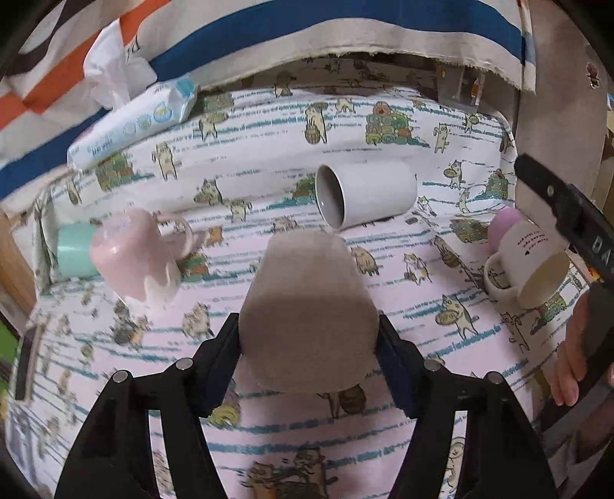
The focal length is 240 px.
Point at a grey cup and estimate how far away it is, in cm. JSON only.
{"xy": [307, 319], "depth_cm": 9.5}
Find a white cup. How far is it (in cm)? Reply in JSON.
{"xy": [367, 194], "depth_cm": 24.6}
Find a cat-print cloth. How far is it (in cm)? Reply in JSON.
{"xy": [384, 127], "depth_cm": 27.1}
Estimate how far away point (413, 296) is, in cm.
20.9
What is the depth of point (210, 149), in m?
0.254
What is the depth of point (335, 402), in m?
0.145
